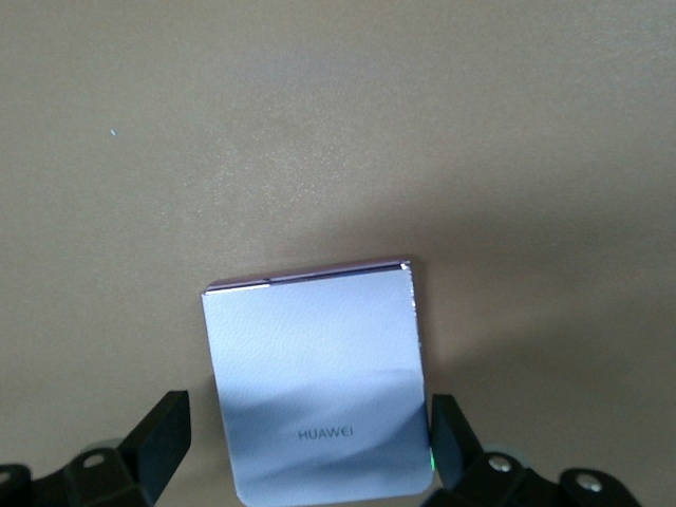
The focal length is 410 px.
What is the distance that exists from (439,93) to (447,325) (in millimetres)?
84

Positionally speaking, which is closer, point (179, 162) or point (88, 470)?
point (88, 470)

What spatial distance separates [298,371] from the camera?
14.2 cm

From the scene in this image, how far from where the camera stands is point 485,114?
0.144 m

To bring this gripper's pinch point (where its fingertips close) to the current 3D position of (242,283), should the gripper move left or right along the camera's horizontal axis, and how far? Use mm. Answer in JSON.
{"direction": "left", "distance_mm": 24}

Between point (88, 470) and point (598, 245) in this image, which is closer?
point (88, 470)

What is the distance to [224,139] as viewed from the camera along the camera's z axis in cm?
15.5

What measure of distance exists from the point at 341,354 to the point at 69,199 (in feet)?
0.415

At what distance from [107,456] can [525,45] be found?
18.1cm

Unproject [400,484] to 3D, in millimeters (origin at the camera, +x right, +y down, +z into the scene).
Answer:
(21, 81, 143)

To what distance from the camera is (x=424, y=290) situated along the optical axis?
0.499 ft

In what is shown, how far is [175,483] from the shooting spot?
0.171m

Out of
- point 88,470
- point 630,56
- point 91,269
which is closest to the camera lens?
point 88,470

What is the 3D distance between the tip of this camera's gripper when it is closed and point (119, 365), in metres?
0.082

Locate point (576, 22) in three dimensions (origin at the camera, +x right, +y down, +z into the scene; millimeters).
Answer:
(80, -79, 138)

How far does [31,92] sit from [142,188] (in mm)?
60

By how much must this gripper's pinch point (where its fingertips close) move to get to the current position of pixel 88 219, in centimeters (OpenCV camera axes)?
(-9.1, -7.4, 0.0)

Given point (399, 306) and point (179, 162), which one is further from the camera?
point (179, 162)

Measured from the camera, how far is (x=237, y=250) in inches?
6.23

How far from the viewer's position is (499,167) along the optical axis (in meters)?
0.145

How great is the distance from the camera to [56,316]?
170 mm

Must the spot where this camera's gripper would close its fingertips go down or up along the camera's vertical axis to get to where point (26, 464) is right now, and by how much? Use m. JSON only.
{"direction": "down", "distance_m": 0.032}

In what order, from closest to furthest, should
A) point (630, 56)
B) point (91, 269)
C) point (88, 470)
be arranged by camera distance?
1. point (88, 470)
2. point (630, 56)
3. point (91, 269)

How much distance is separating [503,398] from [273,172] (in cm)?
12.1

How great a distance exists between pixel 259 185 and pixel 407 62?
7.0 centimetres

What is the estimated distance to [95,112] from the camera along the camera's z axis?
160 mm

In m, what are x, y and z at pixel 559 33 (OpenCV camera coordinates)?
(0.075, -0.076, 0.139)
